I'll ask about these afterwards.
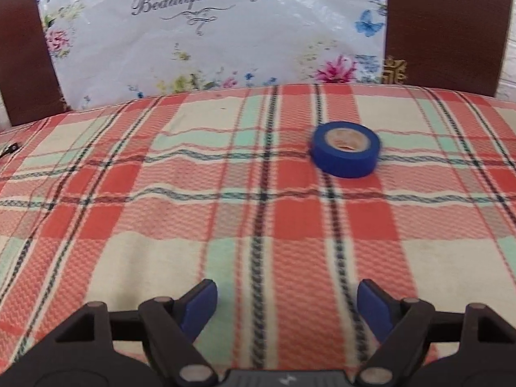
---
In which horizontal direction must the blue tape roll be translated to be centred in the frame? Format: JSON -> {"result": "left"}
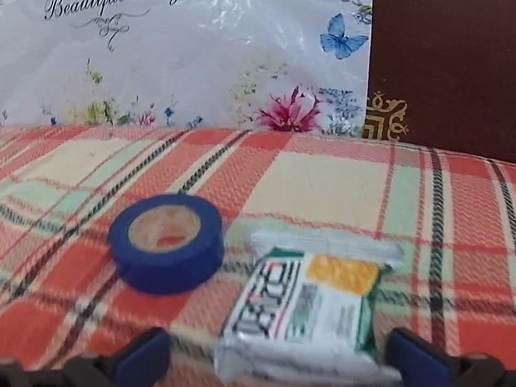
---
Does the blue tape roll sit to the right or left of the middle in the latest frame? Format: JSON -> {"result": "left"}
